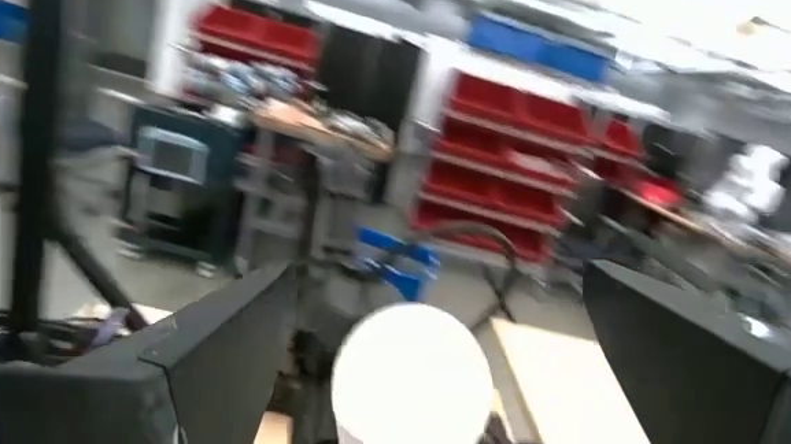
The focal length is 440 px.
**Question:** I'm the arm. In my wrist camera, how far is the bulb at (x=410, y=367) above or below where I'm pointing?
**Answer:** down 5.2 cm

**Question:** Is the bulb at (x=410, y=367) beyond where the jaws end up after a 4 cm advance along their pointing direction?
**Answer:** no

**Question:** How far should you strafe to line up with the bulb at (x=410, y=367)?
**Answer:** left 0.6 cm

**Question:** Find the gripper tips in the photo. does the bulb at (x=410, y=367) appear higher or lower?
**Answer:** lower

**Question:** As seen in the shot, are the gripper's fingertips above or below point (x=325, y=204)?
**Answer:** below

